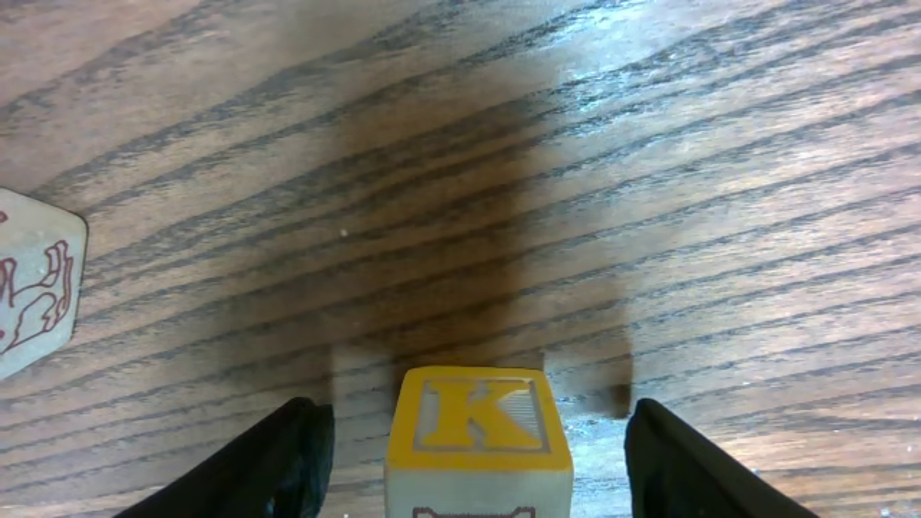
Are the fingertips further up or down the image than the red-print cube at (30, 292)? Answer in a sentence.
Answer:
In the image, the fingertips appear further down.
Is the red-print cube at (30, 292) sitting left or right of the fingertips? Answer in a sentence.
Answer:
The red-print cube at (30, 292) lies to the gripper's left.
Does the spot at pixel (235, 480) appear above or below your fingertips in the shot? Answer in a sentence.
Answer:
The spot at pixel (235, 480) appears below the fingertips in the shot.
